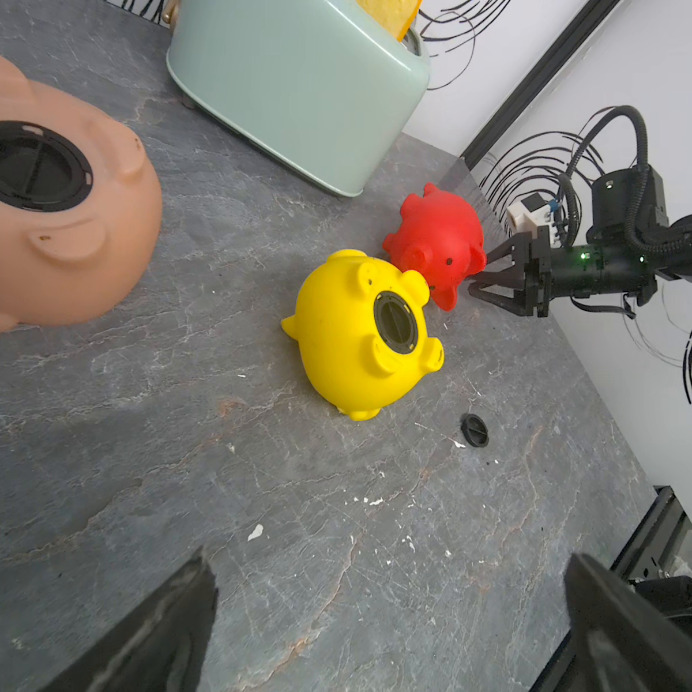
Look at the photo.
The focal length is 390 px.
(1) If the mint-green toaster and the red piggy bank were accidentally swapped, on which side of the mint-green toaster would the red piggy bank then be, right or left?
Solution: left
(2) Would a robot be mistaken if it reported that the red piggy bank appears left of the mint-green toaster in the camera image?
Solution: yes
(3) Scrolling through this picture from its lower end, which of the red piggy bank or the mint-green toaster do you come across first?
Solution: the red piggy bank
